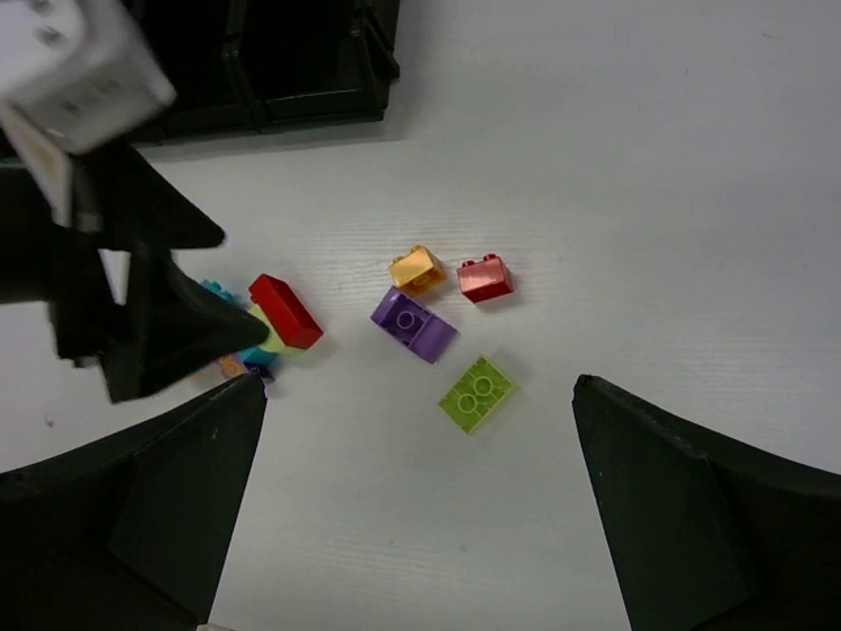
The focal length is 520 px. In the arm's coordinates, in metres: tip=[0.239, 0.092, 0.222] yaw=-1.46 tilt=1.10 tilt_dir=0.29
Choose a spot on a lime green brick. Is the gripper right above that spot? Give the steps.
Lime green brick: pixel (480, 391)
Where the gripper would land: (534, 408)
Gap right in the picture ≈ -0.034 m
Gap up in the picture ≈ 0.012 m
Picture right, in the arm's axes = (cos(yaw), sin(yaw)) = (cos(-1.46), sin(-1.46)) = (0.111, -0.994)
Picture up, in the arm's axes = (-sin(yaw), cos(yaw)) = (0.994, 0.111)
Move = gap right × picture right + gap up × picture up = -0.034 × (0.111, -0.994) + 0.012 × (0.994, 0.111) = (0.008, 0.035) m
Target = tip + move = (0.239, 0.092) + (0.008, 0.035) = (0.247, 0.127) m
Length of the move = √(0.008² + 0.035²) = 0.036 m
Lined up (within 0.02 m)? 0.036 ≥ 0.02, so no
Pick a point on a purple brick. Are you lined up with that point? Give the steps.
Purple brick: pixel (413, 325)
Where the gripper would land: (534, 408)
Gap right in the picture ≈ -0.082 m
Gap up in the picture ≈ 0.061 m
Picture right, in the arm's axes = (cos(yaw), sin(yaw)) = (cos(-1.46), sin(-1.46)) = (0.111, -0.994)
Picture up, in the arm's axes = (-sin(yaw), cos(yaw)) = (0.994, 0.111)
Move = gap right × picture right + gap up × picture up = -0.082 × (0.111, -0.994) + 0.061 × (0.994, 0.111) = (0.052, 0.088) m
Target = tip + move = (0.239, 0.092) + (0.052, 0.088) = (0.291, 0.180) m
Length of the move = √(0.052² + 0.088²) = 0.102 m
Lined up (within 0.02 m)? 0.102 ≥ 0.02, so no
